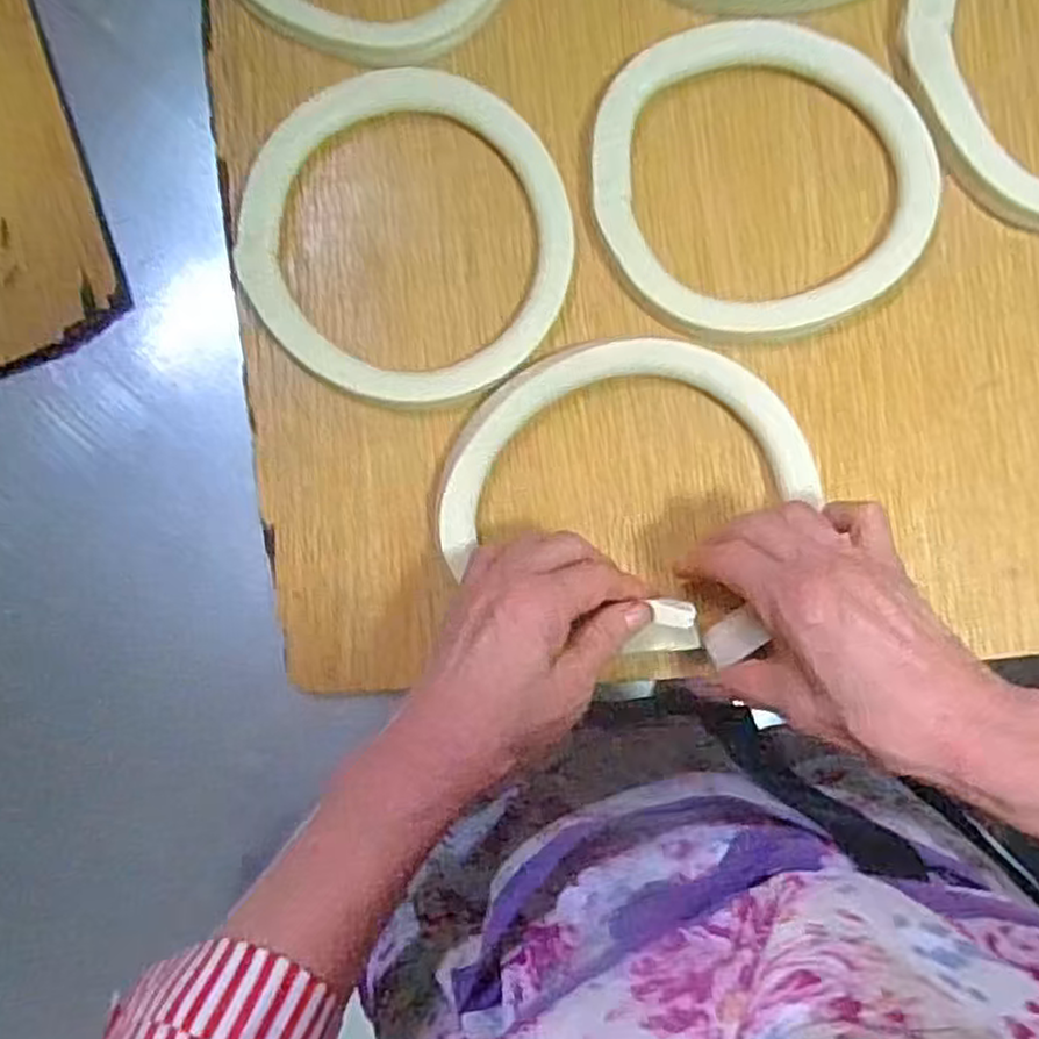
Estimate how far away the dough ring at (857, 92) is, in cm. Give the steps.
Edge pixels: (591, 178), (941, 178)
Real size ~ 18.0 cm
Size in pixels = 941 - 591 = 350 px
Focal length ~ 900 px
Distance from the camera = focal length * real size / size in pixels = 900 * 18.0 / 350 = 46.3 cm
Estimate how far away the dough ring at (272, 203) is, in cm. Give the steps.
Edge pixels: (234, 238), (575, 238)
Real size ~ 17.4 cm
Size in pixels = 575 - 234 = 341 px
Distance from the camera = focal length * real size / size in pixels = 900 * 17.4 / 341 = 45.9 cm
